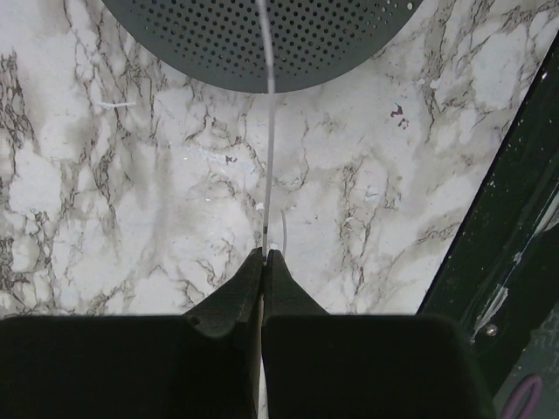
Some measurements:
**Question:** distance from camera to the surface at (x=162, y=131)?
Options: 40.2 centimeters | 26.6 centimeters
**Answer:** 26.6 centimeters

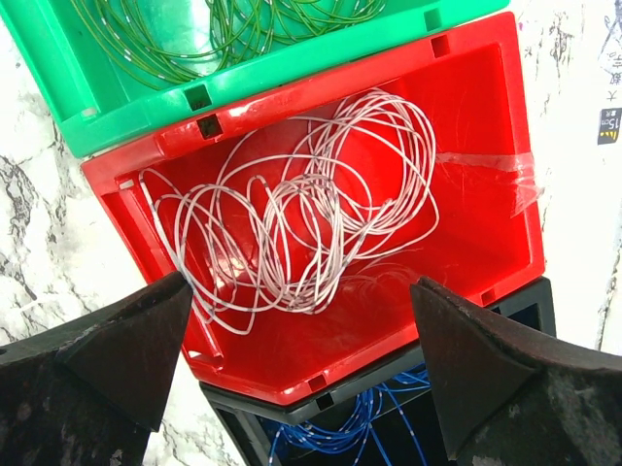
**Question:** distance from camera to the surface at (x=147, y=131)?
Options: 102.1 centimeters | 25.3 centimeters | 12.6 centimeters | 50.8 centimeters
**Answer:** 12.6 centimeters

